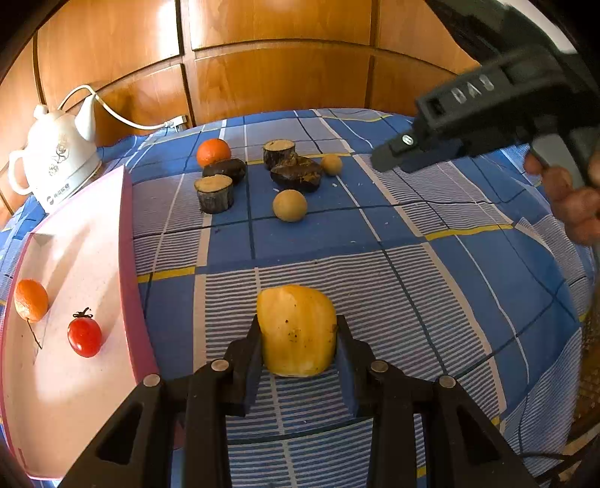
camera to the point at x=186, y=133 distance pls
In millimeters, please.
I'd estimate 341 mm.
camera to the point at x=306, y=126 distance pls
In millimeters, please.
I'd estimate 332 mm.
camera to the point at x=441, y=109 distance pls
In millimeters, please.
I'd estimate 70 mm.
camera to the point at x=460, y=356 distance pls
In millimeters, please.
I'd estimate 107 mm.
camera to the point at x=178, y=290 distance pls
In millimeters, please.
I'd estimate 139 mm.
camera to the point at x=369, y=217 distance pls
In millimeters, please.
I'd estimate 190 mm.
